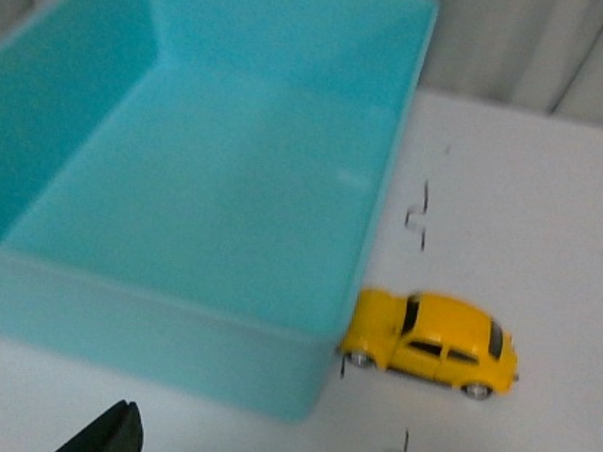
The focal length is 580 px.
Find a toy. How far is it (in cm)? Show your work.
Pixel: (438, 339)
Edges: (424, 377), (446, 297)
Size in the image = √((446 - 424)² + (377 - 297)²) = 83 px
Actual size ≈ 4.8 cm
Distance = focal length · actual size / size in the image = 580 · 4.8 / 83 = 33.5 cm
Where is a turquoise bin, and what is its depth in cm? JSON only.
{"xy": [215, 241], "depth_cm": 41.7}
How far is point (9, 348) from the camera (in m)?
0.34
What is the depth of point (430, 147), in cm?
52.6
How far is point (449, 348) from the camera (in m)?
0.31
